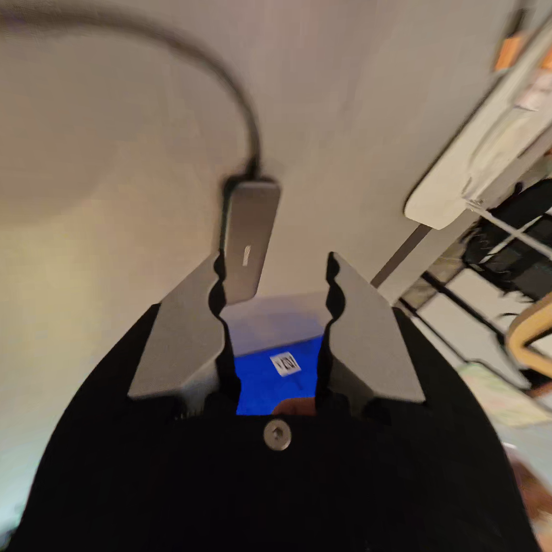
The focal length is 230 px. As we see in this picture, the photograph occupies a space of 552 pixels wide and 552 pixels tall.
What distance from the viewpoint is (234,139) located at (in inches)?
5.29

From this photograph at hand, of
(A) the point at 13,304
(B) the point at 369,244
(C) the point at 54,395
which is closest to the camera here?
(A) the point at 13,304

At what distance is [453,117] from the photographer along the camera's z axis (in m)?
0.208

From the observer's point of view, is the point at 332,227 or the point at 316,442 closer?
the point at 316,442

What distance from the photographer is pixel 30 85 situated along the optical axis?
0.087 meters

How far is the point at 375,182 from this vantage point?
0.219 m

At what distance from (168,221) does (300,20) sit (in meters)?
0.125

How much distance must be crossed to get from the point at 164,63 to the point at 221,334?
0.117 m

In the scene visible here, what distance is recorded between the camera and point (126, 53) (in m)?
0.093

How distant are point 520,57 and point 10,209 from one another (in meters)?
0.373

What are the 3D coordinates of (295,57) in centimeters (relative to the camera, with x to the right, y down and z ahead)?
(1.0, -11.3, 12.0)

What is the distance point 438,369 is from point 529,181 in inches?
148.18

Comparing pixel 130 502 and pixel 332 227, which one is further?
pixel 332 227

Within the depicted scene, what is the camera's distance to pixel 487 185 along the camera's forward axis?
0.331 meters

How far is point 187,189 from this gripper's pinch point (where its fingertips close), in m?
0.067

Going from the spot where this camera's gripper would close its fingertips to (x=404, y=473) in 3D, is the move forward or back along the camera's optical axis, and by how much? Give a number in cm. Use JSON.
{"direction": "back", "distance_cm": 10.8}

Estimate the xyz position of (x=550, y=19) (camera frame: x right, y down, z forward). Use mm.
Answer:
(214, -200, 181)

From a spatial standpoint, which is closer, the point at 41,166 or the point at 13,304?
the point at 41,166

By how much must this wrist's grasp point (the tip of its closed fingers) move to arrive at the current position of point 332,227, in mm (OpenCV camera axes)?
(57, -34, 83)

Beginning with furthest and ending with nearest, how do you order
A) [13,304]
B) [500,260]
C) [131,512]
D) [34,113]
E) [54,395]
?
[500,260], [54,395], [13,304], [34,113], [131,512]

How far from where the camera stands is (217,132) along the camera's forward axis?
128mm

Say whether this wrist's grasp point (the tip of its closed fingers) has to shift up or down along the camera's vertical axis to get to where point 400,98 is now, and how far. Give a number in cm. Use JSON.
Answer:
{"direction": "up", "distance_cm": 11.4}

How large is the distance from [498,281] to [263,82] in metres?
1.866

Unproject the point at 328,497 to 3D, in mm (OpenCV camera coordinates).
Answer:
(9, 40, 41)

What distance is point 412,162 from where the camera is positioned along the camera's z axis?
22.5 centimetres

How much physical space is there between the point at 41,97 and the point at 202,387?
0.126 meters

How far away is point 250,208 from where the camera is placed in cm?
15.9
